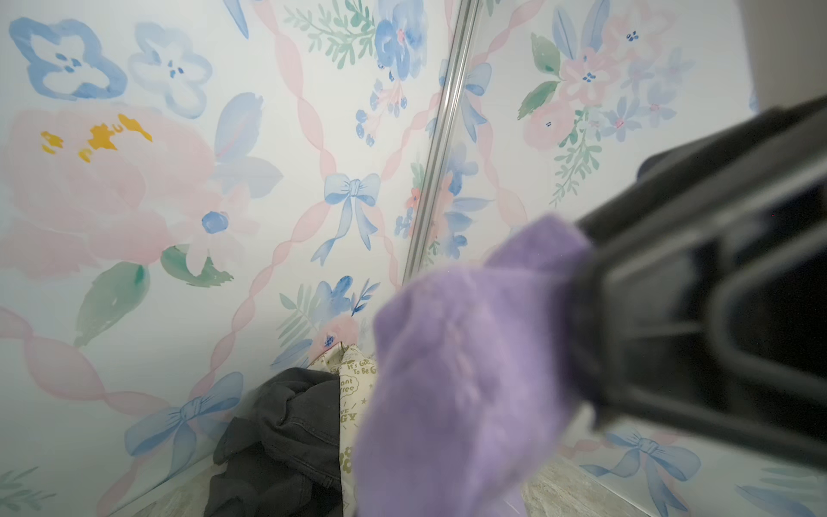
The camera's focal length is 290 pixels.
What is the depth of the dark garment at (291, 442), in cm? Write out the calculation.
Actual size ≈ 16.6 cm
Edge pixels: (219, 442), (338, 442)
Size in the image = 338 - 219 = 119 px
Distance = focal length · actual size / size in the image = 290 · 16.6 / 119 = 40.5 cm
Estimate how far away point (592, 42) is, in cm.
52.9
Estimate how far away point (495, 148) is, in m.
0.648
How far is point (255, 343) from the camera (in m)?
0.467
